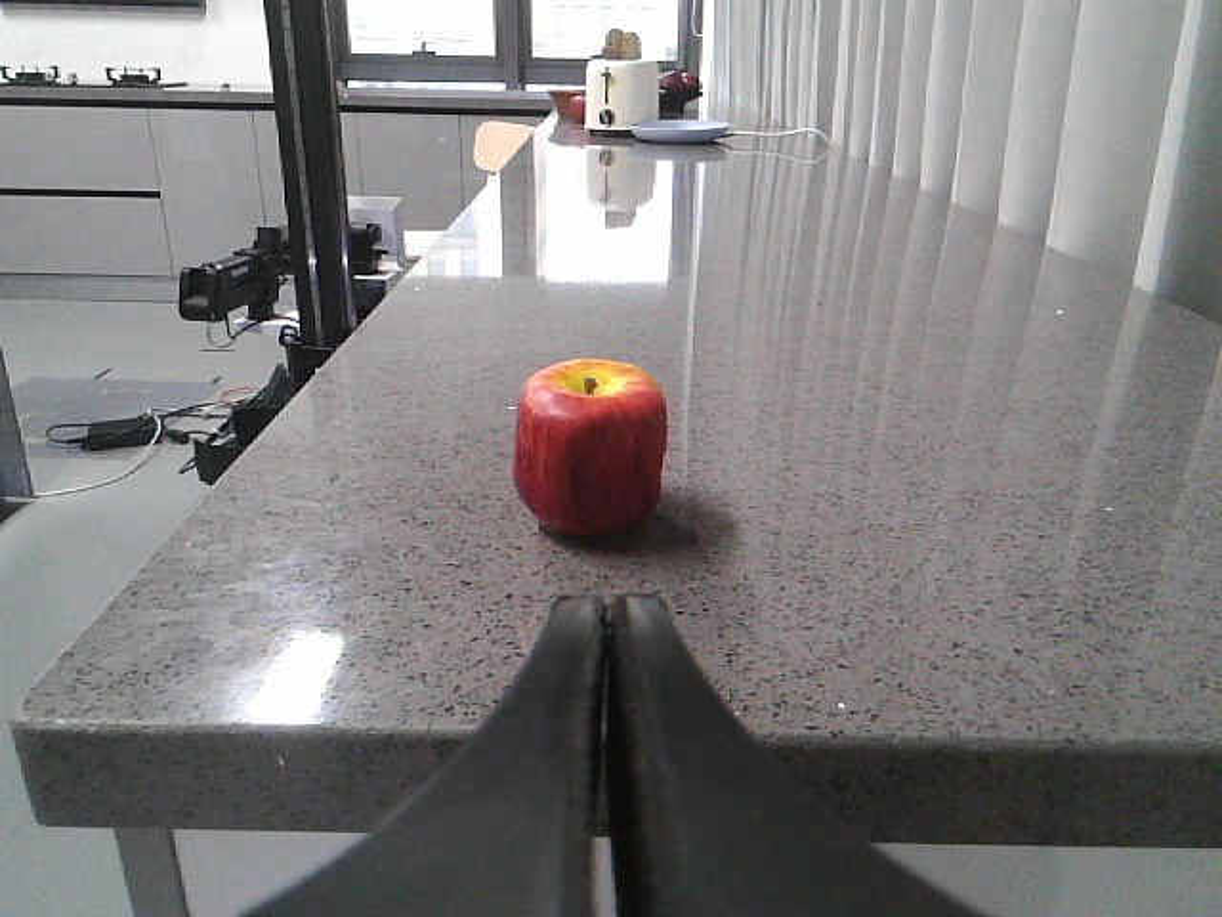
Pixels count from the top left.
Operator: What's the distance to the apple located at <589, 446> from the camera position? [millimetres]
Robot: It's 364 millimetres away.
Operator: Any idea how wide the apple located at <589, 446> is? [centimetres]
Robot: Approximately 6.1 centimetres.
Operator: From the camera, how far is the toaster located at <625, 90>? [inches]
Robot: 87.8 inches or so.
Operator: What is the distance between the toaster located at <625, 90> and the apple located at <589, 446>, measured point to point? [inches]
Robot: Roughly 79.9 inches in a straight line.
